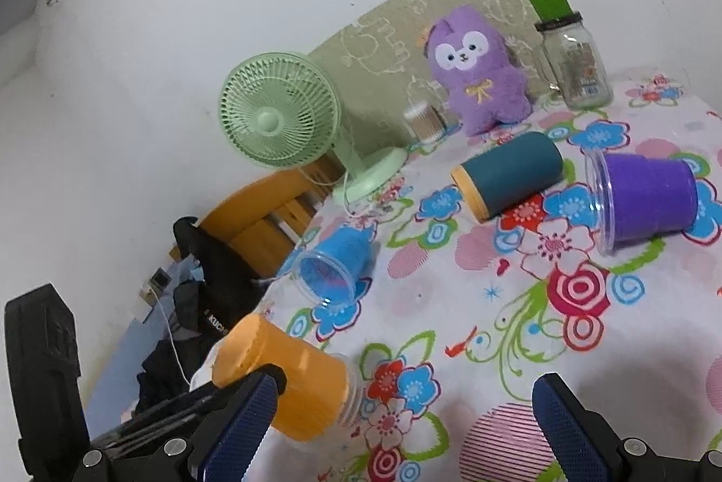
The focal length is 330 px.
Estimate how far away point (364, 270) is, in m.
0.396
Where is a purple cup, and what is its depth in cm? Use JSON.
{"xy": [642, 197], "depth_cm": 17.0}
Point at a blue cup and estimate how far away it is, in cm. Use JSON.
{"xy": [345, 252], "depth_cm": 35.4}
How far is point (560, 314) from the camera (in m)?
0.210
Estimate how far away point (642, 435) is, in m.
0.128
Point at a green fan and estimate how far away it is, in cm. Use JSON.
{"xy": [278, 102], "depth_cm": 42.9}
